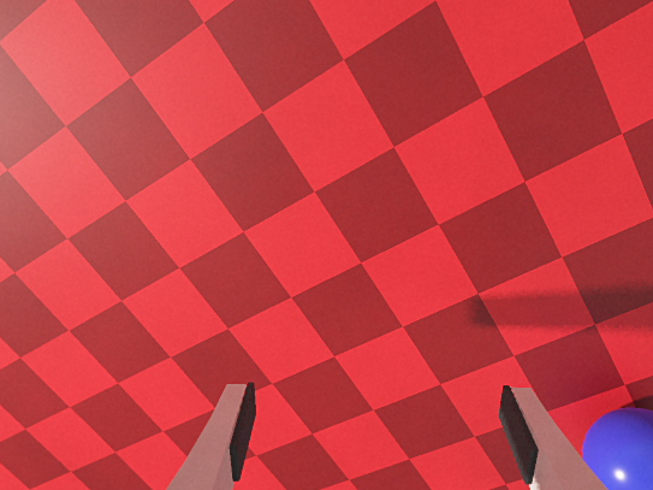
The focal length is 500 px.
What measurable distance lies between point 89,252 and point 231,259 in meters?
0.06

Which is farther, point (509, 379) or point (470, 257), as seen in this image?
point (509, 379)

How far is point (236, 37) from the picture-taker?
6.24 inches

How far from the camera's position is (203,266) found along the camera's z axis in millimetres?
196

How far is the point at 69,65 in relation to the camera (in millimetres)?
170

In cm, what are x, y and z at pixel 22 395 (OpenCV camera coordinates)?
(-14.2, 7.0, 24.1)

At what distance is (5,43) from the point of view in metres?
0.17

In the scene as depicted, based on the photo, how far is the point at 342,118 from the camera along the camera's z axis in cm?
16.4

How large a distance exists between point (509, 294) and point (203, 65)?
0.13 meters

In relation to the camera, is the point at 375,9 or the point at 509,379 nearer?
the point at 375,9

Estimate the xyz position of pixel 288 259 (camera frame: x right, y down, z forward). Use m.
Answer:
(-0.014, 0.005, 0.190)

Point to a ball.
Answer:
[646,465]

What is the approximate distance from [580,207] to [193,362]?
0.16 metres

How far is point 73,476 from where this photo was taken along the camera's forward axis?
26.2 centimetres

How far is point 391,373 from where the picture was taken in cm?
20.6

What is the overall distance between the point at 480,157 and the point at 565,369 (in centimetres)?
9.3

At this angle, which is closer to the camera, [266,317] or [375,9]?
[375,9]

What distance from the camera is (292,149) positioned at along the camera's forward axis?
0.562ft
